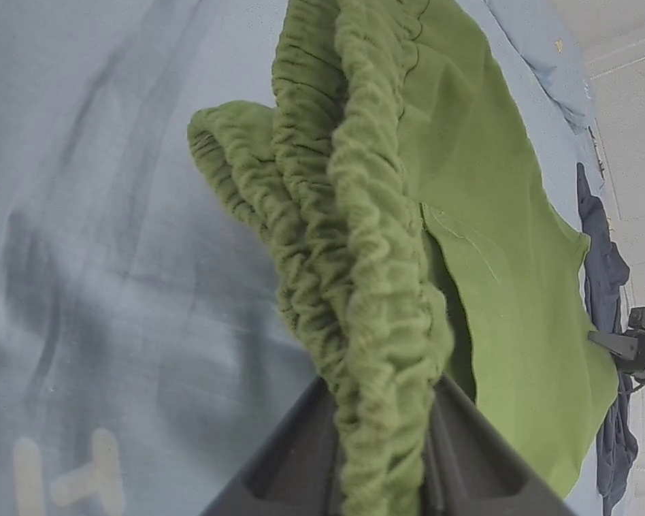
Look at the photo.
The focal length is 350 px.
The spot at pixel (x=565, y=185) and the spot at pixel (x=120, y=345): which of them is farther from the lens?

The spot at pixel (x=565, y=185) sits farther back.

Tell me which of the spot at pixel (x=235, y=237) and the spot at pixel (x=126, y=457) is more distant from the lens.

The spot at pixel (x=235, y=237).

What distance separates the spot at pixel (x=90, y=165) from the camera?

Approximately 0.092 m.

